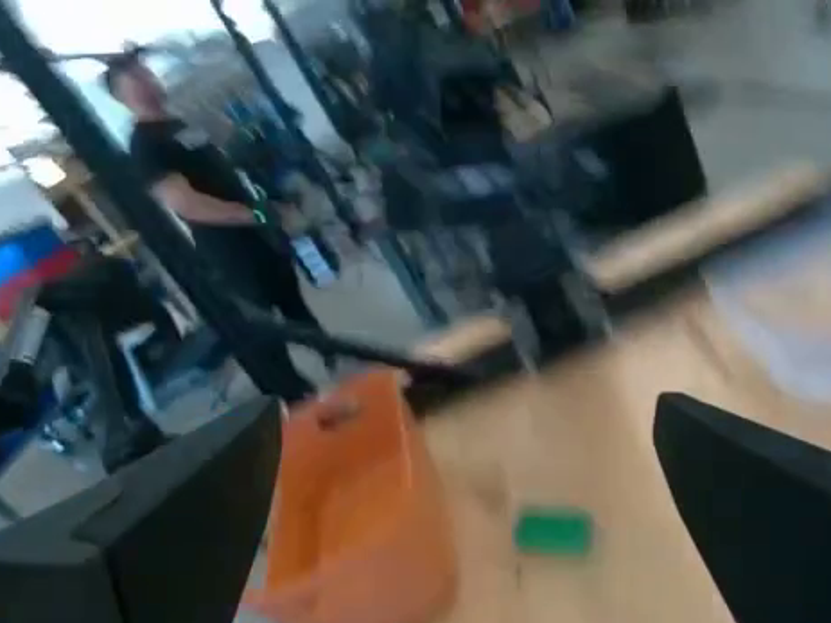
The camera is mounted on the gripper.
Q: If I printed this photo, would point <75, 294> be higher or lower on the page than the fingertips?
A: higher
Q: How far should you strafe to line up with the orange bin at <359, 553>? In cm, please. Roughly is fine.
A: 6cm left
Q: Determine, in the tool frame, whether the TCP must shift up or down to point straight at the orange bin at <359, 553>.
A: down
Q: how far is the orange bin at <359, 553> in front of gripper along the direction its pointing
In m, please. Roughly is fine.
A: 0.25m
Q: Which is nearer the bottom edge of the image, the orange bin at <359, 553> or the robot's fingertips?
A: the orange bin at <359, 553>
